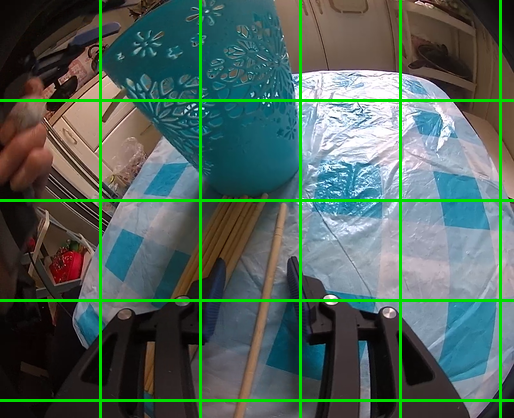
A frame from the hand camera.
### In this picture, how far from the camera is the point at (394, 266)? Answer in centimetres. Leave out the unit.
10.4

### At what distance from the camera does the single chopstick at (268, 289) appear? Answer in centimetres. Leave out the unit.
12.4

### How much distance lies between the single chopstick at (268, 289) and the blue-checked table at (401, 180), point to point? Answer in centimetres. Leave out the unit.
14.0

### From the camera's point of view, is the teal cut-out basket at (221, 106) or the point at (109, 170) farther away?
point at (109, 170)

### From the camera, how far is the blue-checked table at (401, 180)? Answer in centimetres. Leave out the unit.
13.2

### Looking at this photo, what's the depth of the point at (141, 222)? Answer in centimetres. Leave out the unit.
21.0

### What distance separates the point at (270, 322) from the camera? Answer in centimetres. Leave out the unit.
11.4

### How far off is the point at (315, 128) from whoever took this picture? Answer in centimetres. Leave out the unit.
19.6

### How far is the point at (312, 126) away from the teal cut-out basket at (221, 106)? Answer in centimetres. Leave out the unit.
13.5

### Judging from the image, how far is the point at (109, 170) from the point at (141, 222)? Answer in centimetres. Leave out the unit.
104.5

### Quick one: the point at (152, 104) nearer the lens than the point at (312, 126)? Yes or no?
yes

